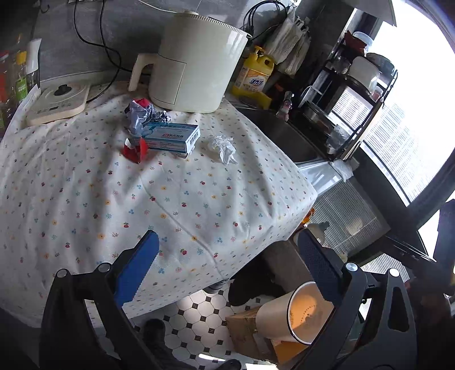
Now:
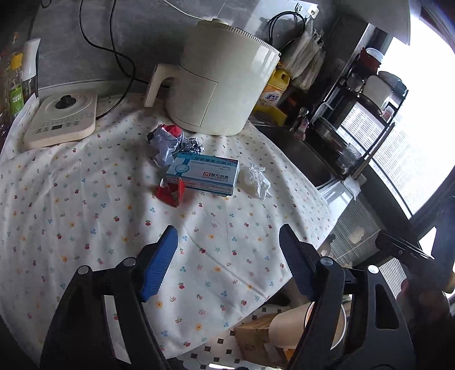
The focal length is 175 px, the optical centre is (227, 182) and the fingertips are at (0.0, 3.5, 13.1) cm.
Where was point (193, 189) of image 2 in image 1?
[155, 150]
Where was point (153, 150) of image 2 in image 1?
[128, 122]
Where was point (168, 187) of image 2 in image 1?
[135, 149]
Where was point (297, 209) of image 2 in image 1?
[264, 176]
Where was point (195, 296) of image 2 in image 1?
[136, 236]
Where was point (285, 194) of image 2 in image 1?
[252, 162]
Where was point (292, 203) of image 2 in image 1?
[259, 169]
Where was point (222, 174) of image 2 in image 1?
[178, 134]
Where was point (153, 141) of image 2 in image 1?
[129, 114]
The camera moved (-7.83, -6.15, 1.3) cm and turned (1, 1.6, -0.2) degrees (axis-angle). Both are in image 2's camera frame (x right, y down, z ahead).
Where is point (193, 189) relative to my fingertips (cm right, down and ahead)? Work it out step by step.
In image 1: (155, 150)
Lens distortion: too large to triangulate
Estimated depth: about 26.8 cm
Right of the camera = (x - centre x) * depth / focal length = (193 - 227) * 26.8 / 175 = -5.2 cm
Down from the camera = (y - centre y) * depth / focal length = (189 - 182) * 26.8 / 175 = 1.1 cm
Offset = (right, down, depth) - fingertips = (-5.2, 1.1, 26.8) - (0.0, 3.5, 13.1) = (-5.2, -2.4, 13.7) cm
Between the fingers? no
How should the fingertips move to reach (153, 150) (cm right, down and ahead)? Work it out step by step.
In image 1: (128, 122)
Lens distortion: too large to triangulate
Estimated depth: about 28.7 cm
Right of the camera: about -13.1 cm
Down from the camera: about -5.6 cm
Offset = (right, down, depth) - fingertips = (-13.1, -5.6, 28.7) - (0.0, 3.5, 13.1) = (-13.1, -9.1, 15.6) cm
Between the fingers? no
